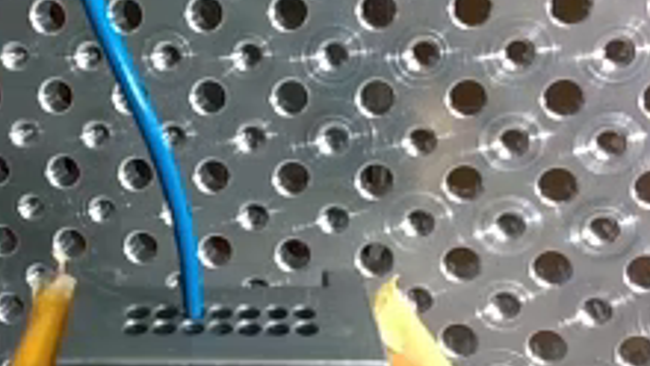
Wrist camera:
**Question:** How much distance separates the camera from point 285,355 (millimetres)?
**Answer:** 110 mm.

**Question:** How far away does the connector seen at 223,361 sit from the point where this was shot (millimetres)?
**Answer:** 108 mm.

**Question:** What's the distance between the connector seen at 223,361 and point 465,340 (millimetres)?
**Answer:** 129 mm.

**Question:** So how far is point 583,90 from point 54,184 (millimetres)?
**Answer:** 130 mm.

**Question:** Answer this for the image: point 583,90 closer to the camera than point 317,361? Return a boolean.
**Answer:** False

